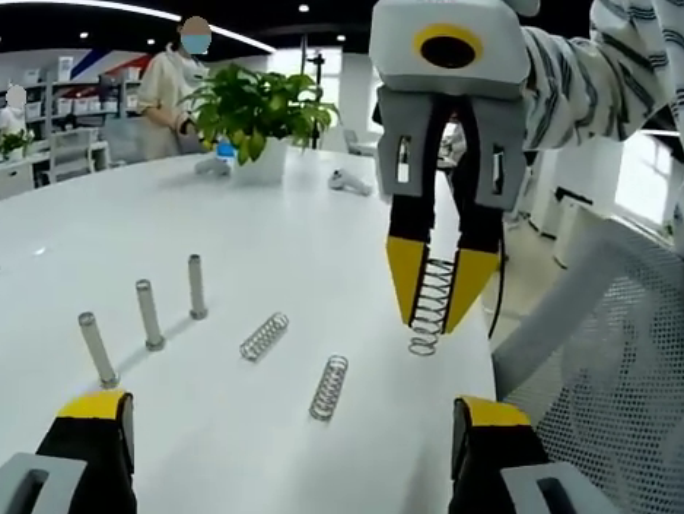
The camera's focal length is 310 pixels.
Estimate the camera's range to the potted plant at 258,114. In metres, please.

0.665 m

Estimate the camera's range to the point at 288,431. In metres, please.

0.166 m

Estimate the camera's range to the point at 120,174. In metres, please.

0.837 m

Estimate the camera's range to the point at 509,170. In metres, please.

0.136 m

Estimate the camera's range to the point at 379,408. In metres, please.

0.194 m

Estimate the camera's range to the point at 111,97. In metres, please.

2.947 m

